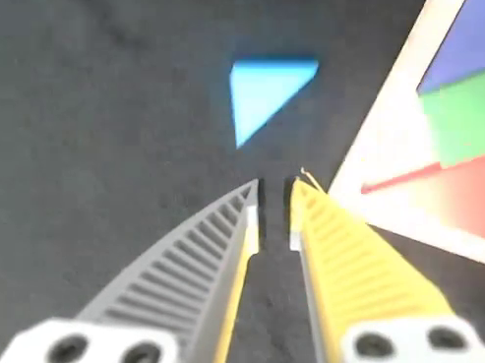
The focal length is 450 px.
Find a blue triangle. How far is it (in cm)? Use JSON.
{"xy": [262, 85], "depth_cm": 18.2}
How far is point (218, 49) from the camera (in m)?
0.181
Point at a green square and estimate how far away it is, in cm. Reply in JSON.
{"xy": [473, 114], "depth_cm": 17.9}
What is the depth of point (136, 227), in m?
0.219
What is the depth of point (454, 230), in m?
0.203
